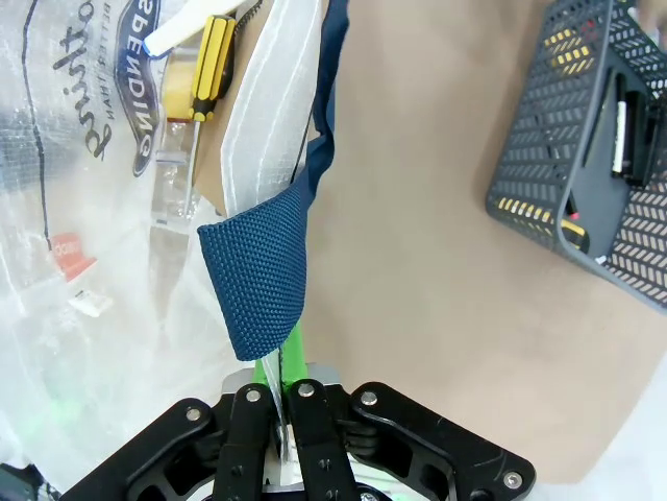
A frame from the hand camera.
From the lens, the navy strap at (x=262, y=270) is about 93 mm away.
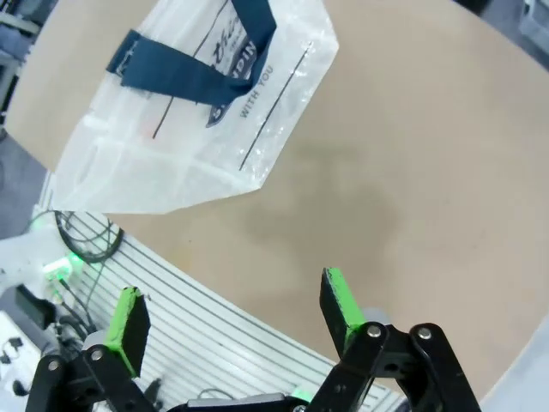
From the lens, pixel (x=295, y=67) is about 419 mm away.
